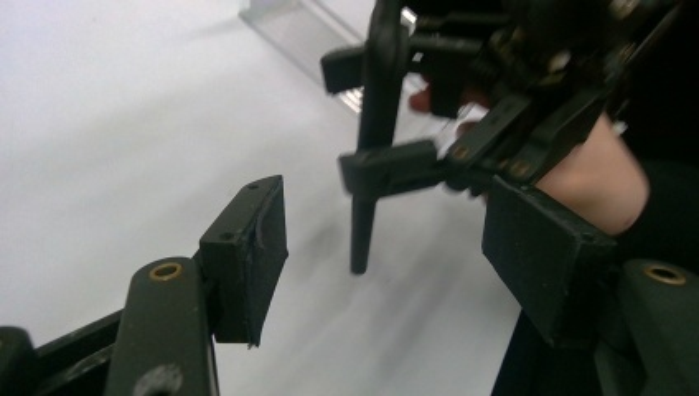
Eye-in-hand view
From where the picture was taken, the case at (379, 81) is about 146 millimetres away.
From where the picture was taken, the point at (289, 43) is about 385 millimetres away.
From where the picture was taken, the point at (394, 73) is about 146 millimetres away.
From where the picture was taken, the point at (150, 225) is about 239 millimetres away.
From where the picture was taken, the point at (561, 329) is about 74 millimetres away.
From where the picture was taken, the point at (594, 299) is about 71 millimetres away.
